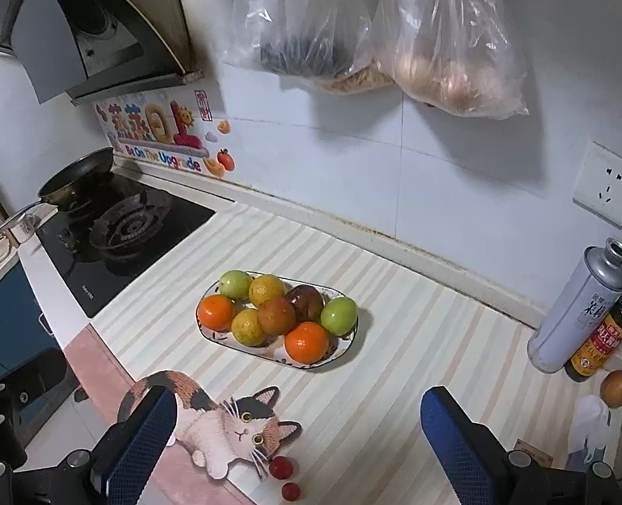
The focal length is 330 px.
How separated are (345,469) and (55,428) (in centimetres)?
162.2

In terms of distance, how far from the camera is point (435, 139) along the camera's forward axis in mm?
440

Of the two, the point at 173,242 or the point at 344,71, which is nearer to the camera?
the point at 344,71

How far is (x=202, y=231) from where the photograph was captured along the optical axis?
2.511 feet

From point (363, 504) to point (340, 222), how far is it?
20.01 inches

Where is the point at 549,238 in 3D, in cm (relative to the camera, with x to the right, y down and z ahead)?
(35.5, -3.4, 40.1)

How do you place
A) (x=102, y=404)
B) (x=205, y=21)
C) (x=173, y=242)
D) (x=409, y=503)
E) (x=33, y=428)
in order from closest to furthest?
(x=409, y=503)
(x=102, y=404)
(x=205, y=21)
(x=173, y=242)
(x=33, y=428)

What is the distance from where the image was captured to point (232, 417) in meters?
0.43

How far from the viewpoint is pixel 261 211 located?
2.615 ft

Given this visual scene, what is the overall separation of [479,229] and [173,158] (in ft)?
2.83

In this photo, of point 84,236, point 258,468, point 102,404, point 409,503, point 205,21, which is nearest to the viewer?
point 409,503

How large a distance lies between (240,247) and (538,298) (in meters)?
0.60

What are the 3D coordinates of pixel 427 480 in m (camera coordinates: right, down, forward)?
(0.159, 0.290, 0.337)

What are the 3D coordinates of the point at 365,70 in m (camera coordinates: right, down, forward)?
(0.074, -0.245, 0.389)

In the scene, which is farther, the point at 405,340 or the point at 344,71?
the point at 405,340

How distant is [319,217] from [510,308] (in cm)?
42.0

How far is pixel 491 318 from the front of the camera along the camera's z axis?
514mm

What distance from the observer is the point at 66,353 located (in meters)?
0.53

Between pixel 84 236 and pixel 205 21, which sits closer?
pixel 205 21

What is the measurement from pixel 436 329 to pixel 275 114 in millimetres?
485

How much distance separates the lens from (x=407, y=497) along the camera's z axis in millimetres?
323

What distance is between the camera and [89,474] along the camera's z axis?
0.186 feet

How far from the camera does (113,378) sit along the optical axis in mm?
486
